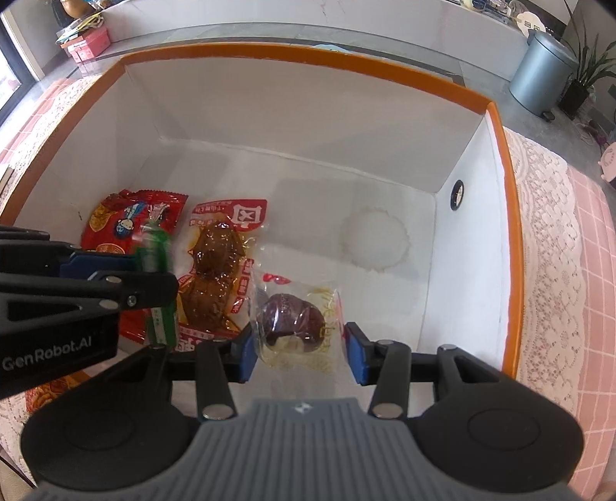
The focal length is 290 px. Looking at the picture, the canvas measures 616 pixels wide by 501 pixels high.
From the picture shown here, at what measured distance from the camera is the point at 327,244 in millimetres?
222

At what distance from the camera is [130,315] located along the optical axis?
17.8 cm

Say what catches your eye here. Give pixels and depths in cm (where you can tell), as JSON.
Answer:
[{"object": "crinkly clear date packet", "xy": [296, 320]}, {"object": "box", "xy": [505, 215], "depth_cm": 11.4}]

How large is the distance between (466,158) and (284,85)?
5.40 inches

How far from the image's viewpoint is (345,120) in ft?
0.636

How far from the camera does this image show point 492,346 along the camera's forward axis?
0.324ft

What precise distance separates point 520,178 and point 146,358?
1.208 ft

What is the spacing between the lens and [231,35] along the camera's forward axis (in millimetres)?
1140

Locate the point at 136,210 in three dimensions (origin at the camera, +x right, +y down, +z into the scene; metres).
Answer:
(-0.140, -0.033, 0.206)

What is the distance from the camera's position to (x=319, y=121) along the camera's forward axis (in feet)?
0.663

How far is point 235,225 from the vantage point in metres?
0.220

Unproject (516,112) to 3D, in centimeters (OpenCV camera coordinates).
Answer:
(94.5, -63.4, 94.5)

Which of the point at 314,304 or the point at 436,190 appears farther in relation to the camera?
the point at 436,190

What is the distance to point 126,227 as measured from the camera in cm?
19.9

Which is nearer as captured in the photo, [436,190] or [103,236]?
[103,236]

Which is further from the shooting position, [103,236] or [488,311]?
[103,236]

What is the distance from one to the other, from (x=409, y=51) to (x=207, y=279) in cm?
141.0

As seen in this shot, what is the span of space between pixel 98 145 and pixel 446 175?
29.2 centimetres
